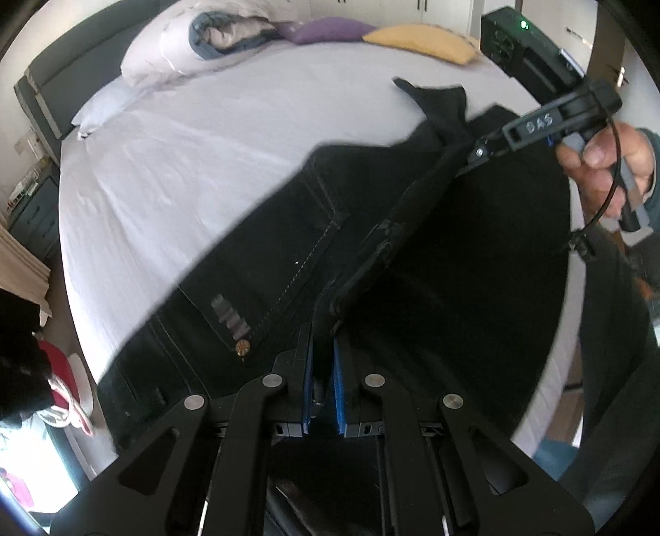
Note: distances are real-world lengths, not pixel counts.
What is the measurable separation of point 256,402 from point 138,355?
162 mm

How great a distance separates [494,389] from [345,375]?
13.1cm

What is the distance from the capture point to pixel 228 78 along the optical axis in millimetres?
530

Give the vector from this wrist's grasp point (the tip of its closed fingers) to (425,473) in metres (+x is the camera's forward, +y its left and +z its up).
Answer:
(-0.093, -0.022, -0.008)

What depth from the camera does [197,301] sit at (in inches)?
6.97

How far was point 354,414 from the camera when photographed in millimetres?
63

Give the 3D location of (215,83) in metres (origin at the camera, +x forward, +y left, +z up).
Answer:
(0.524, 0.297, 0.510)

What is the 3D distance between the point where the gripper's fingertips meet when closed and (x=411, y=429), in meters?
0.082

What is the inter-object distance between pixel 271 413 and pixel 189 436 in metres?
0.025

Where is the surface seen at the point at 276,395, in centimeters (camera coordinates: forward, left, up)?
(7.0, 1.4, -3.9)

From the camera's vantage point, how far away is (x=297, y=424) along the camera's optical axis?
6.1 centimetres

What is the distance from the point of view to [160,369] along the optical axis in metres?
0.154

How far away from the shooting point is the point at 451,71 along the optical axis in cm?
53.1

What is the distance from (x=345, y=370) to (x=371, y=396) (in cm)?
1.5

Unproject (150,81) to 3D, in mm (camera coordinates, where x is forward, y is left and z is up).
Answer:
(583, 635, 687)

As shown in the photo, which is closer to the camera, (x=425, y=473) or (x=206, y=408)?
(x=425, y=473)

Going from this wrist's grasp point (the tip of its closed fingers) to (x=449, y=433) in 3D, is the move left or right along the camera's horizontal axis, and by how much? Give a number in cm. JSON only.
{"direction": "right", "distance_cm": 3.3}

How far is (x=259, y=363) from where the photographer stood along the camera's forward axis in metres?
0.159

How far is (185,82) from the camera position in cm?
59.4

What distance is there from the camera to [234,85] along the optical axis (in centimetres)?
48.8

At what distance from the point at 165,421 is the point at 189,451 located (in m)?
0.014

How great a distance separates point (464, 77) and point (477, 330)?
77.5 cm
